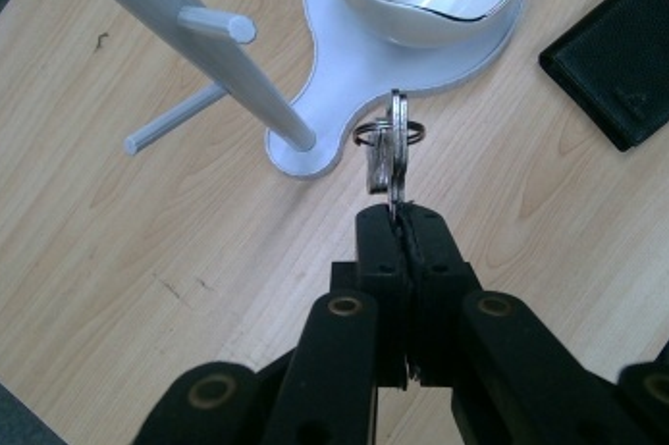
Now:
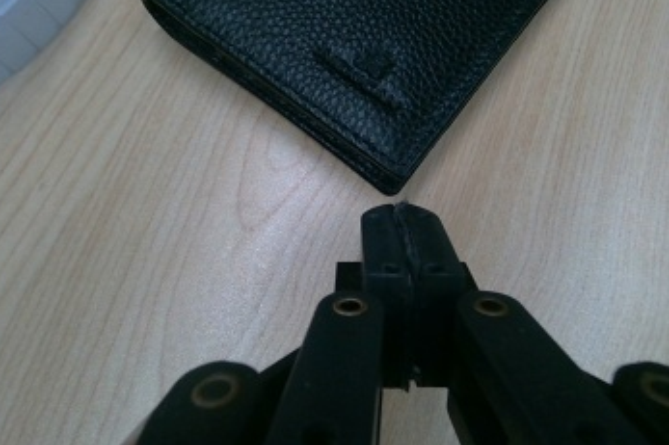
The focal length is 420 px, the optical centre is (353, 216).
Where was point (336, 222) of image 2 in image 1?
[598, 156]
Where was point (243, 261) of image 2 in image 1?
[559, 163]
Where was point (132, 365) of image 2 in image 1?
[514, 191]
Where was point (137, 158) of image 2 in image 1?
[522, 116]
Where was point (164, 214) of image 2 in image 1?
[531, 140]
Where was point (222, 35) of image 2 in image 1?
[575, 75]
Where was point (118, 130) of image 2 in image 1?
[516, 102]
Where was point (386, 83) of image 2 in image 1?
[638, 106]
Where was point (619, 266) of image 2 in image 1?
out of view
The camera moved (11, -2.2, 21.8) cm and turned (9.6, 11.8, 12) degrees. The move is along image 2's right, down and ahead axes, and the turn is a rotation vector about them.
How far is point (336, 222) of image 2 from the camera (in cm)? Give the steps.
In image 1: (598, 156)
Lens distortion: small
Without the rotation = (598, 156) rotated by (-9.6, -11.8, -12) degrees = (482, 193)
Shift in x = 482 - 336 = 146 px
Pixels from centre = 482 - 353 = 129 px
Depth = (focal length × move right - pixels from centre × move ahead) / shift = (420 × 11 - 129 × 21.8) / 146 = (4620 - 2812.2) / 146 = 1807.8 / 146 = 12.4 cm
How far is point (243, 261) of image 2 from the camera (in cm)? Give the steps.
In image 1: (559, 163)
Lens distortion: small
Without the rotation = (559, 163) rotated by (-9.6, -11.8, -12) degrees = (452, 205)
Shift in x = 452 - 243 = 209 px
Pixels from centre = 452 - 353 = 99 px
Depth = (focal length × move right - pixels from centre × move ahead) / shift = (420 × 11 - 99 × 21.8) / 209 = (4620 - 2158.2) / 209 = 2461.8 / 209 = 11.8 cm
